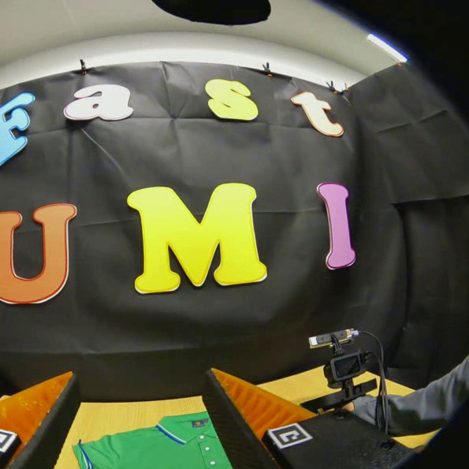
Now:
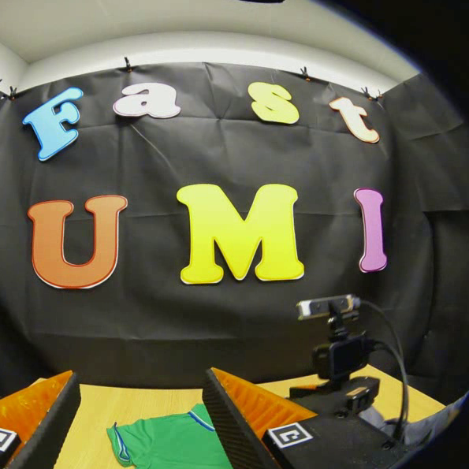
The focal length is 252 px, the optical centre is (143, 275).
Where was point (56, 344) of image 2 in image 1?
[13, 361]
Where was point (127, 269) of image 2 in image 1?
[79, 281]
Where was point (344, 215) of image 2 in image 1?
[307, 212]
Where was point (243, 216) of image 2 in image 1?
[198, 218]
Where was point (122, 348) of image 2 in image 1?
[81, 362]
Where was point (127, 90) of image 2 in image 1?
[79, 93]
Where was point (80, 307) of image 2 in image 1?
[34, 323]
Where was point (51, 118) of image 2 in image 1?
[2, 125]
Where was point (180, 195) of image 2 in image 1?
[131, 200]
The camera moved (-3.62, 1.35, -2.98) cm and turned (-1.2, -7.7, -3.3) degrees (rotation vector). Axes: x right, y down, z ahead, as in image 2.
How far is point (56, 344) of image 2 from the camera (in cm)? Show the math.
Match in image 1: (13, 361)
Lens distortion: too large to triangulate
Depth ≈ 67.9 cm
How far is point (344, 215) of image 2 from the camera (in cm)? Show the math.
Match in image 1: (307, 212)
Lens distortion: too large to triangulate
Depth ≈ 51.7 cm
